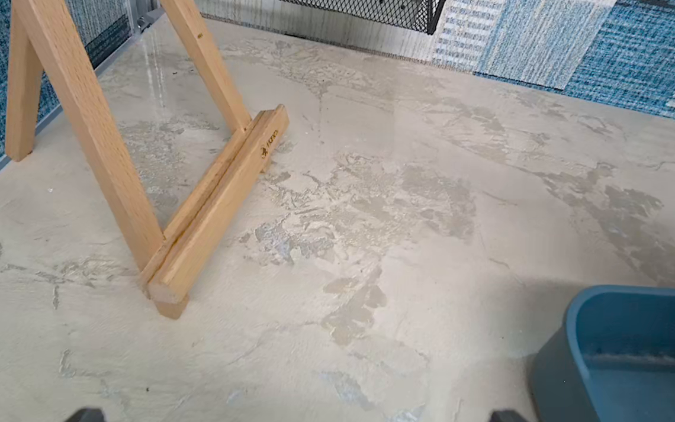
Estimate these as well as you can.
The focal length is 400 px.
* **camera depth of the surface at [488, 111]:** 511 mm
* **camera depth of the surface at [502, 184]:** 421 mm
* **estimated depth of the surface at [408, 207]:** 375 mm
